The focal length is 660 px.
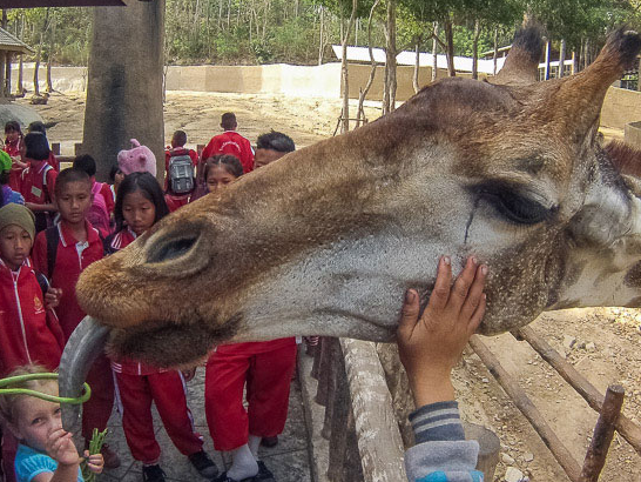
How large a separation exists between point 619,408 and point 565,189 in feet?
8.06

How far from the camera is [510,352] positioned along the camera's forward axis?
21.7ft

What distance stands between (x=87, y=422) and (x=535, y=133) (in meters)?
3.18

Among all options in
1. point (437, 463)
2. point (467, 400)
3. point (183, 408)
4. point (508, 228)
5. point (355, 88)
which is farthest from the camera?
point (355, 88)

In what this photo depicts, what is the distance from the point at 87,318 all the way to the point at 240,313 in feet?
1.20

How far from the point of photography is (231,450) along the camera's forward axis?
3.86 metres

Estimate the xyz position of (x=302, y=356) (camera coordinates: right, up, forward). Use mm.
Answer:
(-150, -942, 5373)

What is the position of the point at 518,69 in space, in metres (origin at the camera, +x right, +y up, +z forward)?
(0.69, 0.59, 2.29)

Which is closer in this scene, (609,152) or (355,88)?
(609,152)

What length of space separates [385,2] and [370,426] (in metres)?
18.3

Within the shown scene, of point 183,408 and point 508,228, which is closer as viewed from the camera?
point 508,228

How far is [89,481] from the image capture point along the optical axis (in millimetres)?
2558

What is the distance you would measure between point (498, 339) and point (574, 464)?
8.43 feet

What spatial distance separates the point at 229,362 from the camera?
3741mm

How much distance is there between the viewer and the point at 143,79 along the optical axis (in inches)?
343

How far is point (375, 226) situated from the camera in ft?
5.69

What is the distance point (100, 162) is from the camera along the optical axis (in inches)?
350

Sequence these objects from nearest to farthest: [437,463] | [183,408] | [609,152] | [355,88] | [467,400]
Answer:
[437,463], [609,152], [183,408], [467,400], [355,88]

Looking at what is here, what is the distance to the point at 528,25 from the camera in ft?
7.93

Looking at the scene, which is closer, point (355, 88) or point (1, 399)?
point (1, 399)

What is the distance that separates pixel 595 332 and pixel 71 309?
558 cm

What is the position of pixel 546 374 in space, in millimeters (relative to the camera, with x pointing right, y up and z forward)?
(2160, -1274, 6329)

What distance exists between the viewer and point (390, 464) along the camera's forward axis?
2.49 metres
